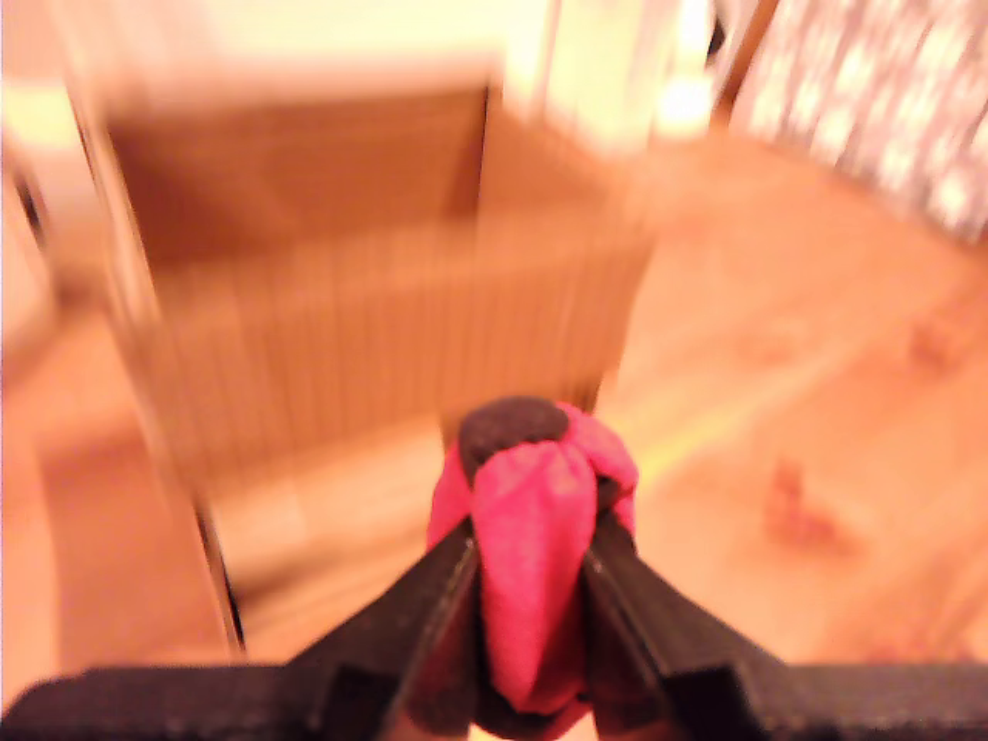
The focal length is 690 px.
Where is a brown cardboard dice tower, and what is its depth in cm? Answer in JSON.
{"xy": [429, 193], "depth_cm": 29.1}
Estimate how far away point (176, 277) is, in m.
0.266
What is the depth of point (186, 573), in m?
0.301
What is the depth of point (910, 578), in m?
0.336
